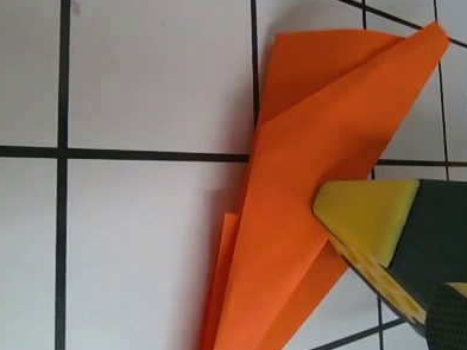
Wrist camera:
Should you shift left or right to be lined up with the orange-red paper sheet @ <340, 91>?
right

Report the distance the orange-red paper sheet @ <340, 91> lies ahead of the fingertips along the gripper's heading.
12.5 centimetres

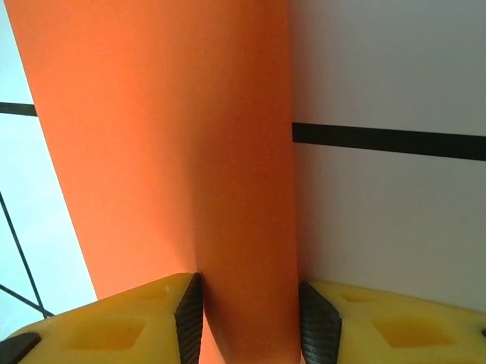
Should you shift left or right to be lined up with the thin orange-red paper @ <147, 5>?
left

